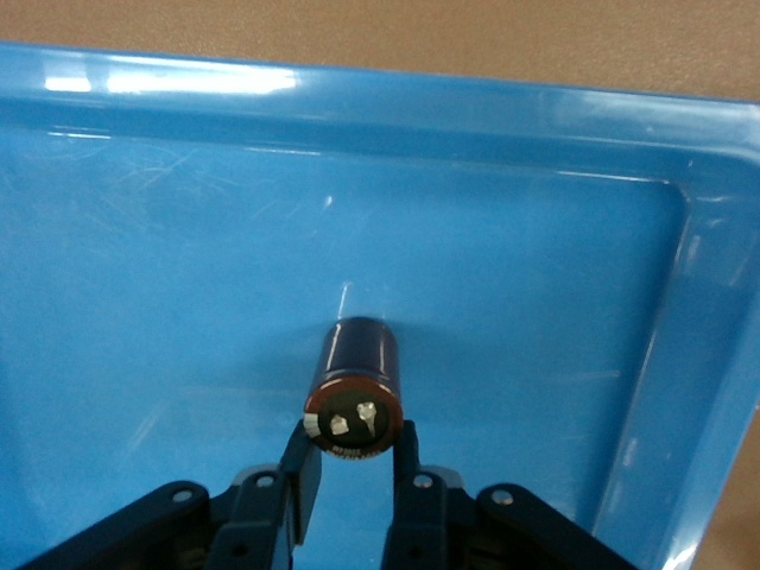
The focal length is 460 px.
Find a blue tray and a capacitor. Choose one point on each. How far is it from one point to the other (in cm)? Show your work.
Blue tray: at (666, 358), depth: about 17.6 cm
Capacitor: at (355, 379), depth: about 13.4 cm
Gap across the image: about 11.7 cm
Depth gap = 17.6 - 13.4 = 4.2 cm
Straight-line distance = sqrt(gap across the image^2 + depth gap^2) = sqrt(11.7^2 + 4.2^2) = 12.4 cm
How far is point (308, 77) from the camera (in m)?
0.119
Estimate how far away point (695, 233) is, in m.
0.163
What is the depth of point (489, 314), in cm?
17.6
